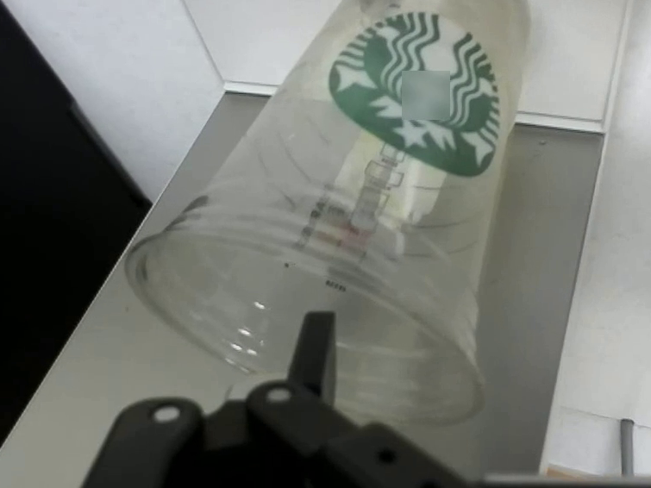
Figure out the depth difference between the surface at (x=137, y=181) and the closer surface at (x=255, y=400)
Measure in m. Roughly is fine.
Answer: The surface at (x=137, y=181) is farther by 0.36 m.
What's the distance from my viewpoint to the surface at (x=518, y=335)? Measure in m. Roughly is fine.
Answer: Roughly 0.21 m from the viewpoint.
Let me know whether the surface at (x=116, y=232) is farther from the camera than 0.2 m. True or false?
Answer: true
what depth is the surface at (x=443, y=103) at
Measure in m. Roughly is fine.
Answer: 0.16 m.
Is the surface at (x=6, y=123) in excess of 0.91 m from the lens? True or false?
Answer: false
